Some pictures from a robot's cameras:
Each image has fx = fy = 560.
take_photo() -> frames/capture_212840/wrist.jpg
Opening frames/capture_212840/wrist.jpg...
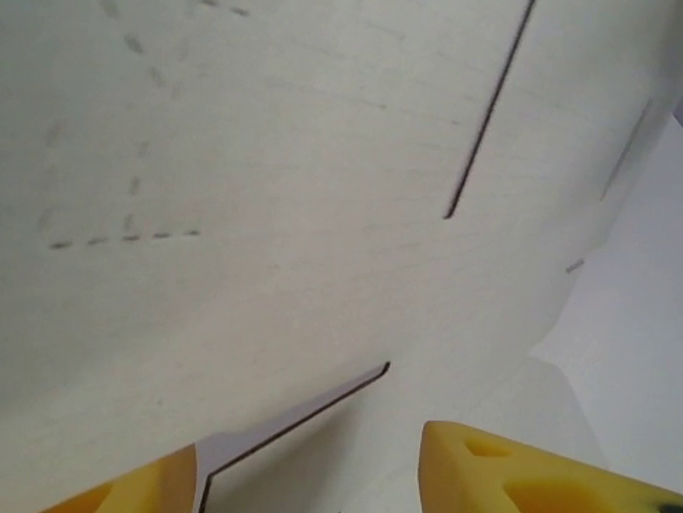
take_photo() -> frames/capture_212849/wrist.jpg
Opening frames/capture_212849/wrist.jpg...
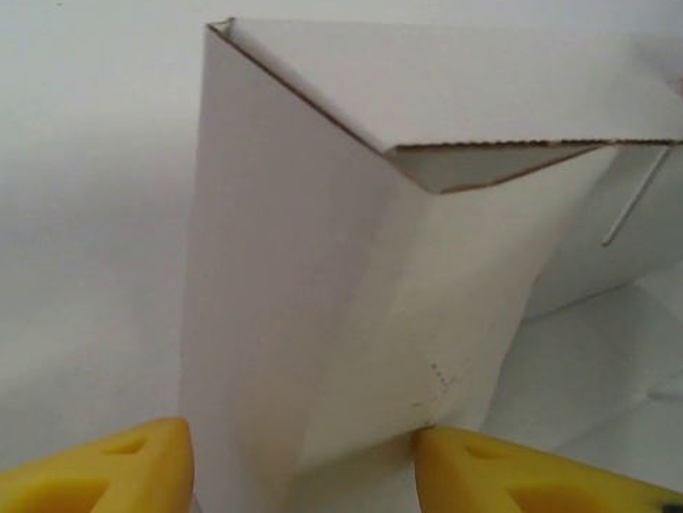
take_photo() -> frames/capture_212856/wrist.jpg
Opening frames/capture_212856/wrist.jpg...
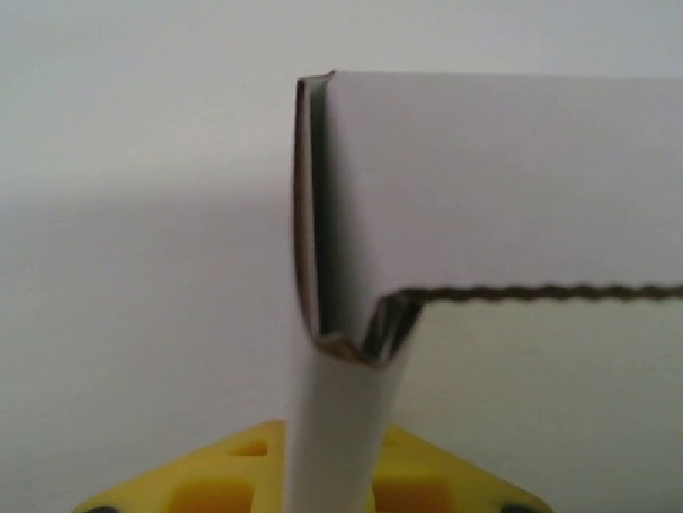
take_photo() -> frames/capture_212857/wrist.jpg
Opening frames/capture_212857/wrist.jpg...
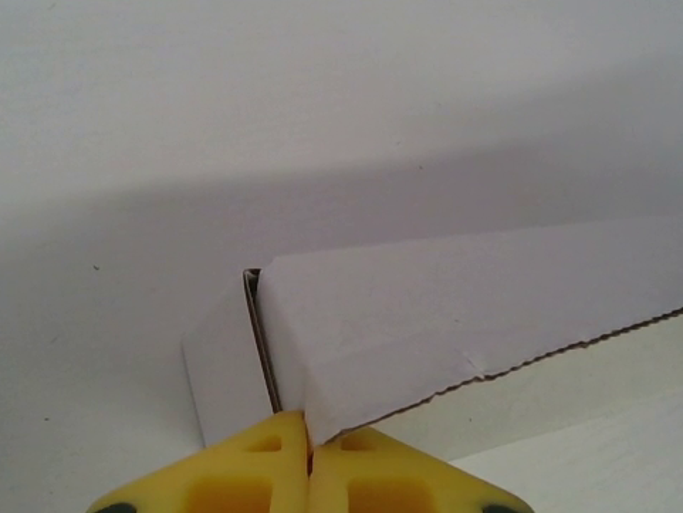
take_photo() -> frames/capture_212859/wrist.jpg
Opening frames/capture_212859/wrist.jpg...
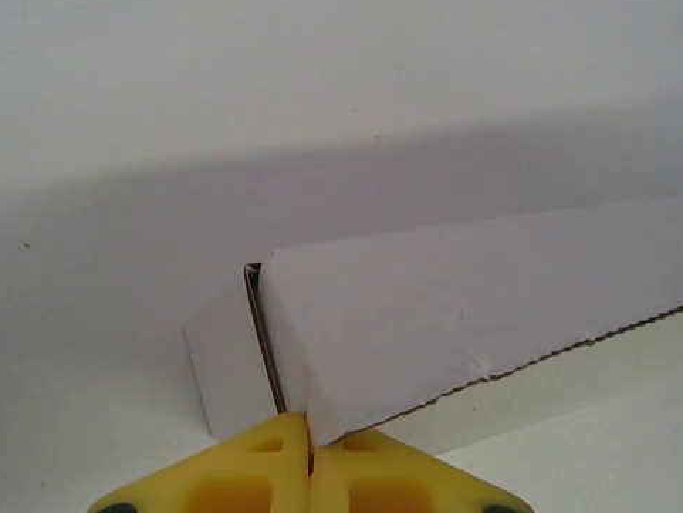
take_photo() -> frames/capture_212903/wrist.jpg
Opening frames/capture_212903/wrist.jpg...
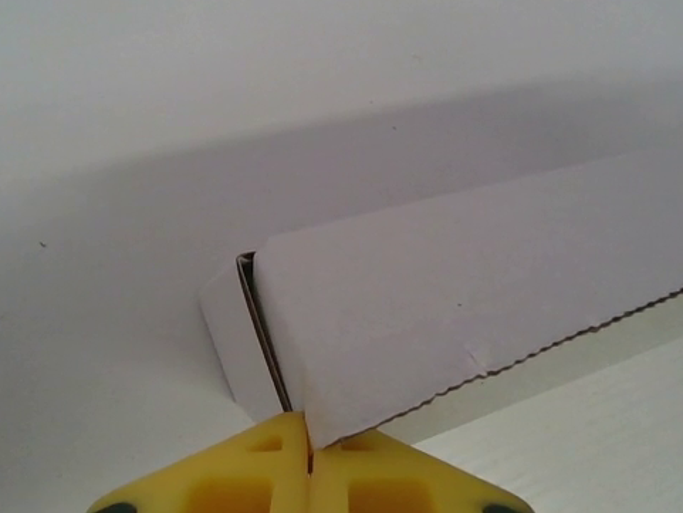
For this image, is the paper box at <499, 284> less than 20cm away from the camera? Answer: yes
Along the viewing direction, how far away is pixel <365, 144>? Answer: about 21.2cm
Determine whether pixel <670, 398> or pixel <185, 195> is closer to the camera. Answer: pixel <185, 195>
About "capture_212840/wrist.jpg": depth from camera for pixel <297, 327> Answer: about 8.0cm
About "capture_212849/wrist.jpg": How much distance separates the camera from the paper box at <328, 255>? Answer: about 6.6cm
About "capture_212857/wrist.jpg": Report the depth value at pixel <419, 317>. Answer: about 10.0cm
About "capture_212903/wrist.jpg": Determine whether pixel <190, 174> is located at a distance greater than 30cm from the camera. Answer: no
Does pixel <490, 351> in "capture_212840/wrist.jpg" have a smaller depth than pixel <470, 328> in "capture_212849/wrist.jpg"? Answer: no
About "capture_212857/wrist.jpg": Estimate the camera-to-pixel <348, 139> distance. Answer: about 22.5cm
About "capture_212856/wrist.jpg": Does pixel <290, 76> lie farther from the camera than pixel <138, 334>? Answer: yes
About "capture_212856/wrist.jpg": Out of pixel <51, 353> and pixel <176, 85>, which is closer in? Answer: pixel <51, 353>
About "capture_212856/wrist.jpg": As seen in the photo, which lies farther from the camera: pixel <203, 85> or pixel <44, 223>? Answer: pixel <203, 85>
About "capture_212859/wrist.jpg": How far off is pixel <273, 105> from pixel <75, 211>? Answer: about 8.0cm
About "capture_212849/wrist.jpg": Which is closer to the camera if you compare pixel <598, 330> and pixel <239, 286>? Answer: pixel <239, 286>
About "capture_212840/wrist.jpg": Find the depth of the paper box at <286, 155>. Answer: about 6.6cm
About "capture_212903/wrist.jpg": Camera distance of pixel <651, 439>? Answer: about 23.0cm
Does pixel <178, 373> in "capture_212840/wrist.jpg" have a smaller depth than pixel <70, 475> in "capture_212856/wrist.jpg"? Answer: yes
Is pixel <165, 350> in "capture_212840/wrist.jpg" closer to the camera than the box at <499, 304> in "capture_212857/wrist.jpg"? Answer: yes
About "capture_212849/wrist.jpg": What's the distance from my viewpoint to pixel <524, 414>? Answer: about 18.2cm
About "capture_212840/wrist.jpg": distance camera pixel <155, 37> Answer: about 4.4cm
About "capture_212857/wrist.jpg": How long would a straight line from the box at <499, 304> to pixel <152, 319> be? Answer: about 11.6cm
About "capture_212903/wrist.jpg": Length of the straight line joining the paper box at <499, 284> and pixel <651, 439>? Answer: about 17.3cm
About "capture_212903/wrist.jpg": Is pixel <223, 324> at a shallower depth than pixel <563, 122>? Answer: yes
